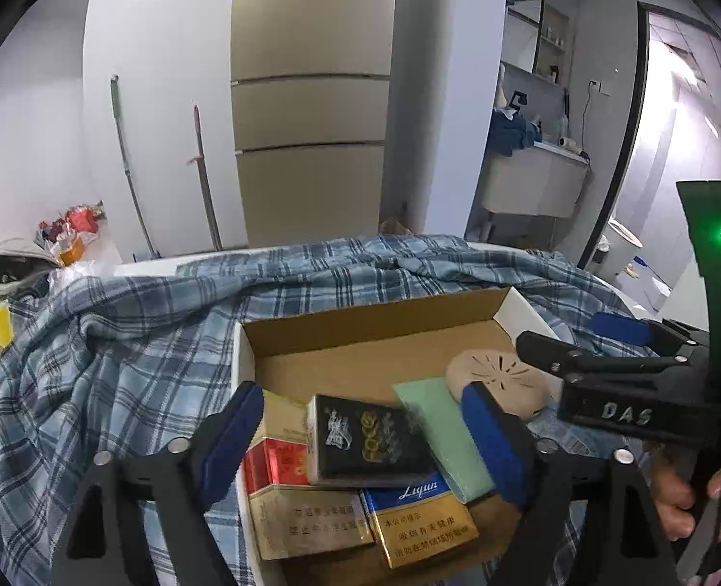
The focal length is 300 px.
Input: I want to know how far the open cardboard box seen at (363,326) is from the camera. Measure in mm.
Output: Somewhere near 232 millimetres.
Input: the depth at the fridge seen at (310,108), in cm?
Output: 82.9 centimetres or so.
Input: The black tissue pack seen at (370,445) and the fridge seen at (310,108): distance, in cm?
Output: I'd say 98.6 centimetres.
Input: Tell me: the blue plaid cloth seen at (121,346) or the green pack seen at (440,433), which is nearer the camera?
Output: The green pack, it seems.
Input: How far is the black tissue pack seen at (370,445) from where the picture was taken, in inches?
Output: 5.1 inches or so.
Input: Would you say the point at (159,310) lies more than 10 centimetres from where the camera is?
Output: Yes
